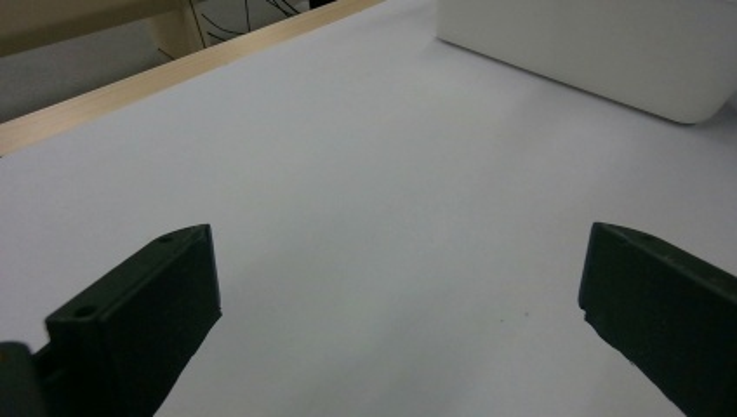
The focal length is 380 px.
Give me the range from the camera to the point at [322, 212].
24.4 cm.

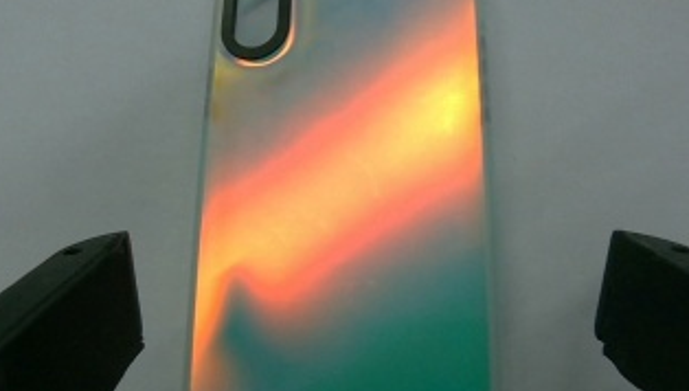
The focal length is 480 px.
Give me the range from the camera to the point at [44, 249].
13.4 cm.

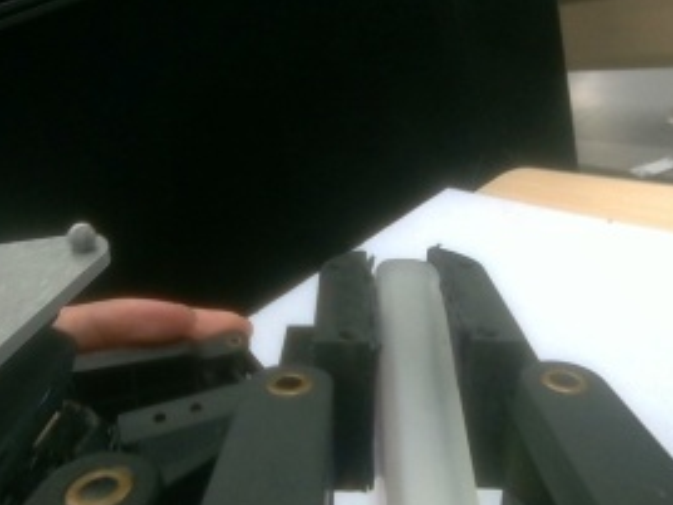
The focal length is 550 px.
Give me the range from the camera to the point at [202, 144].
109.4 cm.

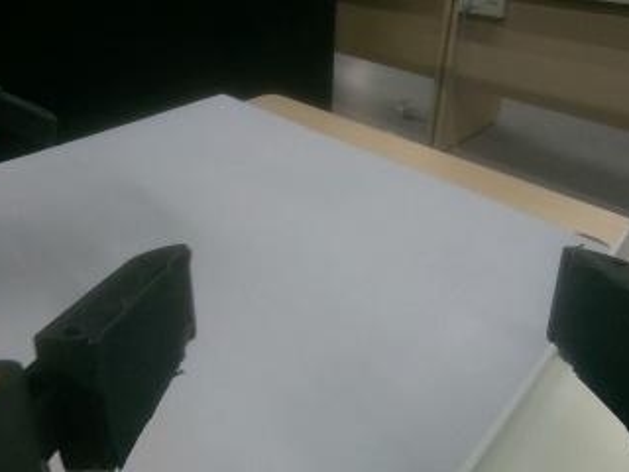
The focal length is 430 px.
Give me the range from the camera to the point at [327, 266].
34.9 cm.

